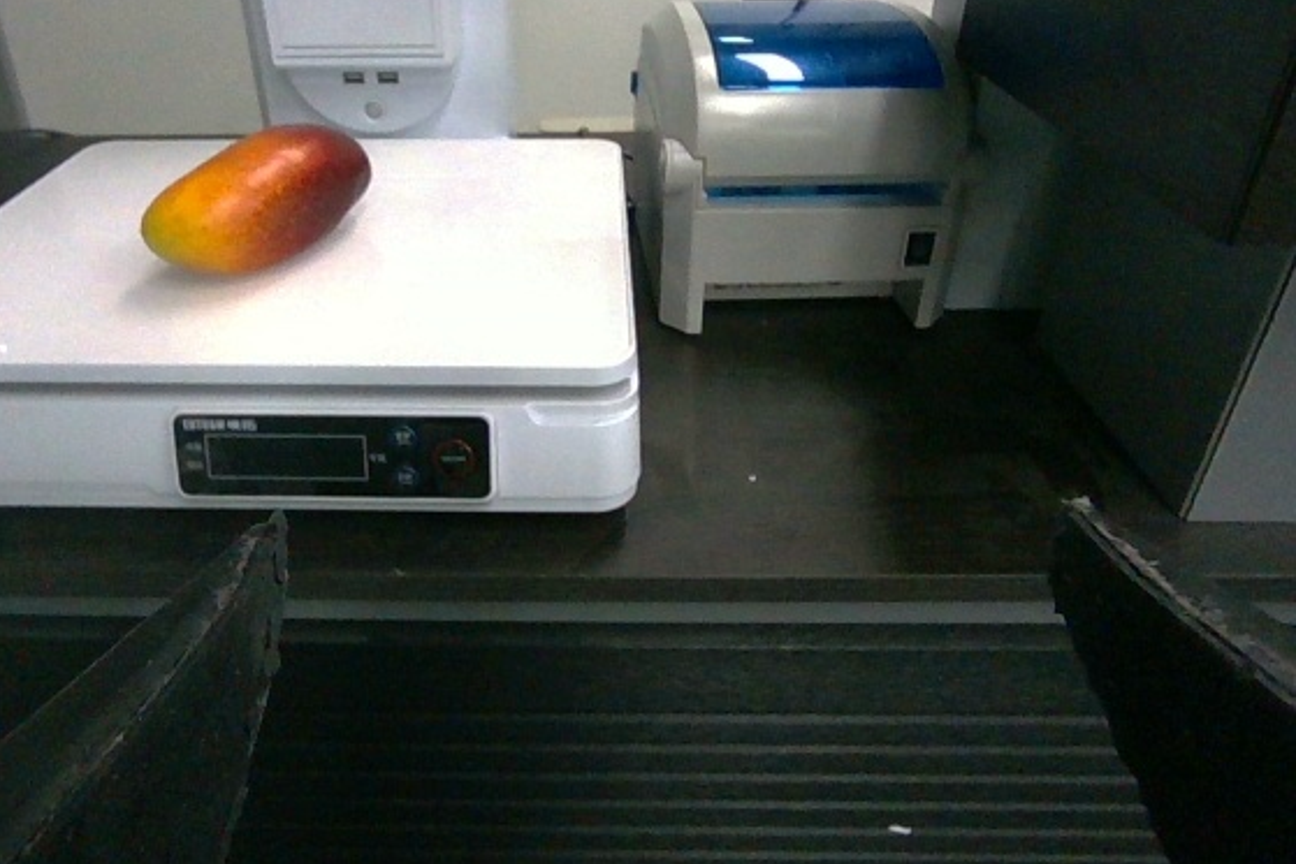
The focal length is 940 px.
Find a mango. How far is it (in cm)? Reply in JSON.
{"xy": [256, 195], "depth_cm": 42.2}
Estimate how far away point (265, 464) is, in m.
0.386
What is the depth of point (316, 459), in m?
0.385
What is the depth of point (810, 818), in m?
0.466
